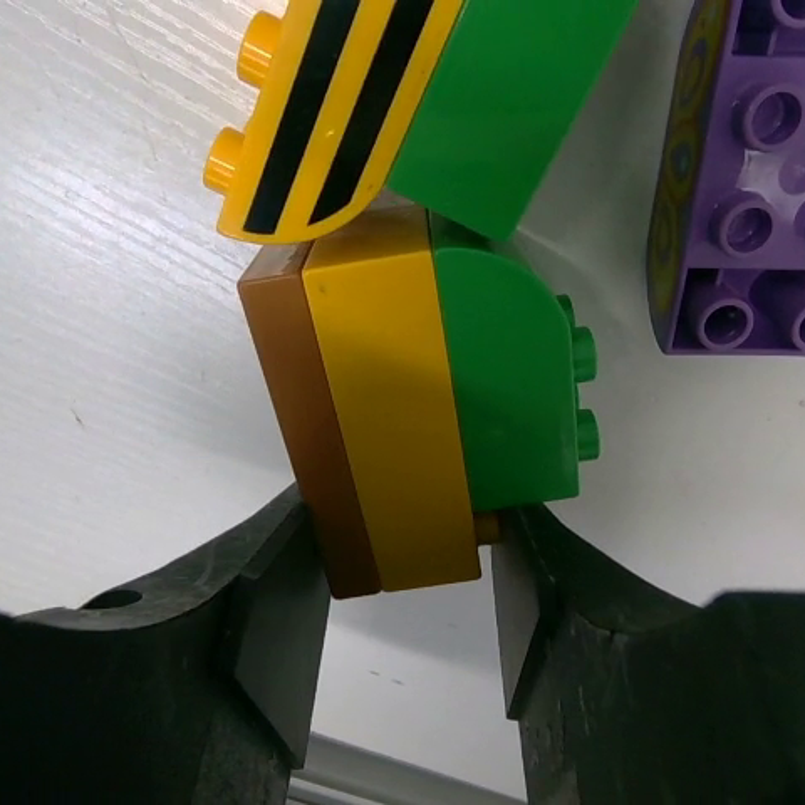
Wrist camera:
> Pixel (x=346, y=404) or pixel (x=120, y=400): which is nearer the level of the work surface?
Pixel (x=120, y=400) is lower.
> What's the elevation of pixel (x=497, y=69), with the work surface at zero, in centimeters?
Its height is 3.1 cm.
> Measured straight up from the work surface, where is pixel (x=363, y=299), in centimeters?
It's 3.0 cm up.
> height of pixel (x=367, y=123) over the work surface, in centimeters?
It's 3.1 cm up.
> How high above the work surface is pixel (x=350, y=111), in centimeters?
Its height is 3.1 cm.
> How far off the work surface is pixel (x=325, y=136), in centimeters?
It's 3.1 cm up.
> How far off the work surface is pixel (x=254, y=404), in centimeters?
It's 0.0 cm up.
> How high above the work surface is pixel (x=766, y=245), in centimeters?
Its height is 2.1 cm.
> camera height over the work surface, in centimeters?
It's 12.2 cm up.
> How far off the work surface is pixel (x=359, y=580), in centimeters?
Its height is 3.3 cm.
